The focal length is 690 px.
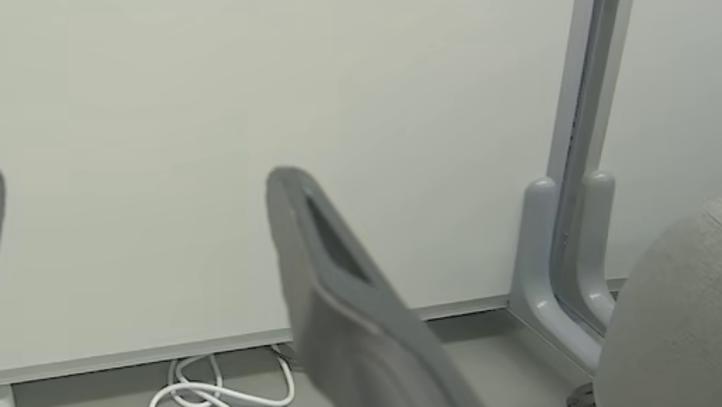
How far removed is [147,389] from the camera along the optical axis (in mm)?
886

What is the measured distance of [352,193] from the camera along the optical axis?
0.85 meters

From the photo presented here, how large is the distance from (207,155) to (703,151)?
662mm

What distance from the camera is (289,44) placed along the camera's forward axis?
738mm

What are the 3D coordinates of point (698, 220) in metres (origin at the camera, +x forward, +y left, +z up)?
(0.688, -0.278, -0.011)

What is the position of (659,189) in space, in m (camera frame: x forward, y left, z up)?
(1.046, -0.379, 0.023)

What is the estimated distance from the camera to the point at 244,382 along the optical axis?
3.027 feet

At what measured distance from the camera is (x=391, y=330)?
79 millimetres

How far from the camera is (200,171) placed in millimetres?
758

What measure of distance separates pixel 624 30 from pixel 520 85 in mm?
138

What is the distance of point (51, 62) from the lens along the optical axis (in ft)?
2.09

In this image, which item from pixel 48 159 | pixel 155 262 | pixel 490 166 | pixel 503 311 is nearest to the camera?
pixel 48 159

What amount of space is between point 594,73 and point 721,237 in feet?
1.06

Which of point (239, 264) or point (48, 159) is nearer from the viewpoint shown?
point (48, 159)

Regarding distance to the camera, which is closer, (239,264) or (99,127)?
(99,127)

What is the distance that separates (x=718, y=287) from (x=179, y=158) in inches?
19.20

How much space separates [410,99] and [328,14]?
14.7 cm

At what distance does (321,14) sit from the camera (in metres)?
0.74

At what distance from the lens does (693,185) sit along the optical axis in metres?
1.06

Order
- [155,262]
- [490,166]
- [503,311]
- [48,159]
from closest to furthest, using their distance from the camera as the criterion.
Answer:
[48,159] → [155,262] → [490,166] → [503,311]

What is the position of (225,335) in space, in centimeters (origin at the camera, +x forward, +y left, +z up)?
(86.8, 16.6, -16.6)

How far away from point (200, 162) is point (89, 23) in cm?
19.9
